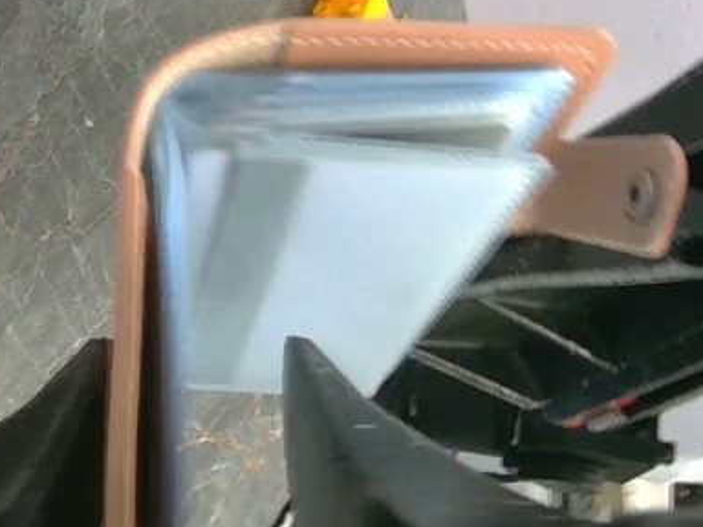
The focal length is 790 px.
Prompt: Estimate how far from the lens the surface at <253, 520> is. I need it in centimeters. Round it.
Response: 38 centimeters

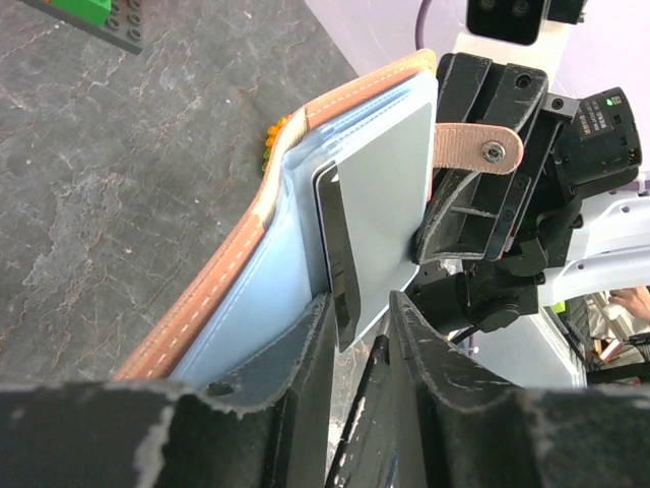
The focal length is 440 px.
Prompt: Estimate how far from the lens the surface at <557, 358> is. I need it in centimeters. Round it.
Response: 81 centimeters

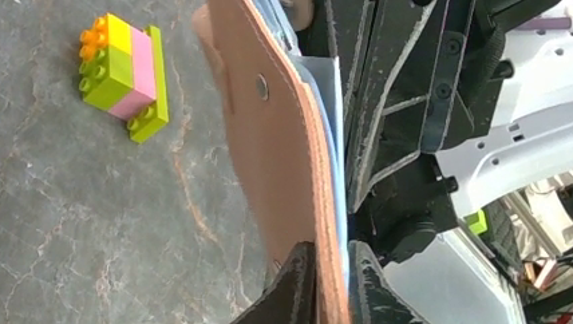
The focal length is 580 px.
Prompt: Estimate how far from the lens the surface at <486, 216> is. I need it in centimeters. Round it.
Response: 101 centimeters

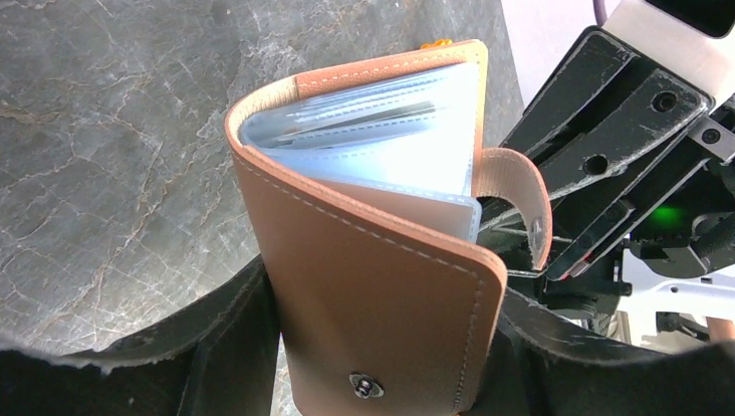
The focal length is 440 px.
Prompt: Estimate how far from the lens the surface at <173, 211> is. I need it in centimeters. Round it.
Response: 22 centimeters

